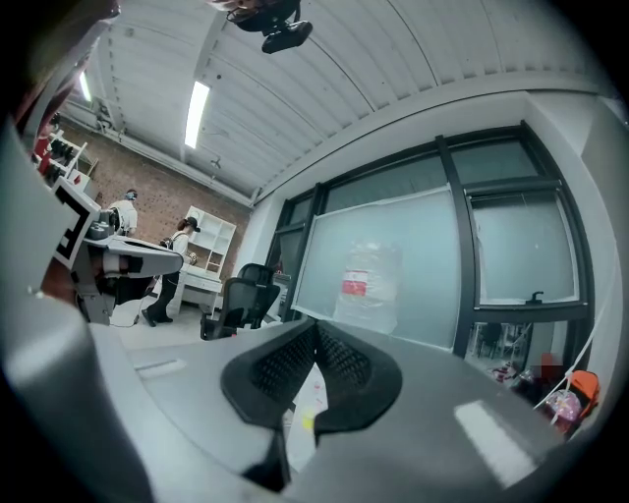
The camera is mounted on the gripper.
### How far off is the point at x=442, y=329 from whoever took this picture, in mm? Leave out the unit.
707

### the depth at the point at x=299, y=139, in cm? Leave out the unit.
177.1

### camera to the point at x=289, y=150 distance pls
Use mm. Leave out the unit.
2001

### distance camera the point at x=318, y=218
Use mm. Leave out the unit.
2014

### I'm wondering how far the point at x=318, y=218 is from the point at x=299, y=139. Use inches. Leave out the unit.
45.5

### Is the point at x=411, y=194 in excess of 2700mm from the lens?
No.

